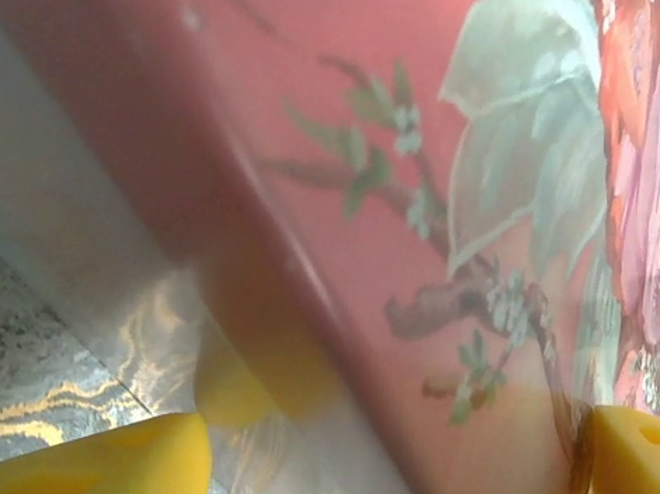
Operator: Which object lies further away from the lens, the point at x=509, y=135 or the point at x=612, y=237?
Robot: the point at x=612, y=237
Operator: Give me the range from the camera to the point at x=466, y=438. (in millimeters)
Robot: about 65 millimeters
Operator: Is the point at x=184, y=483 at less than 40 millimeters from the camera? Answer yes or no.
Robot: no
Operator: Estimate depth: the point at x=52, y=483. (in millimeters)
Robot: about 76 millimeters
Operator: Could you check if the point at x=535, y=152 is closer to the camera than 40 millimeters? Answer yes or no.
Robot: no
